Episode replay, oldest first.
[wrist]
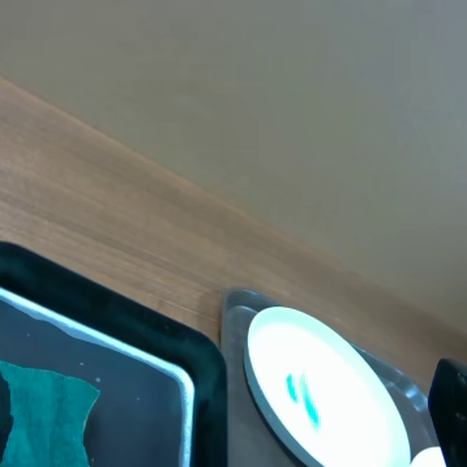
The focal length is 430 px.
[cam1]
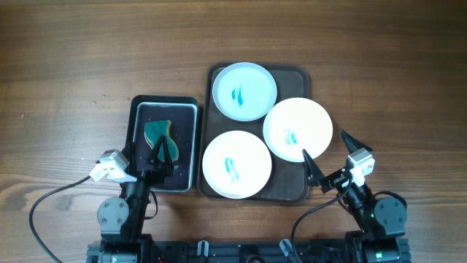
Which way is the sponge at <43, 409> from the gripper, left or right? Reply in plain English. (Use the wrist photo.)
The lateral correction needed for the sponge at <43, 409> is to the left.

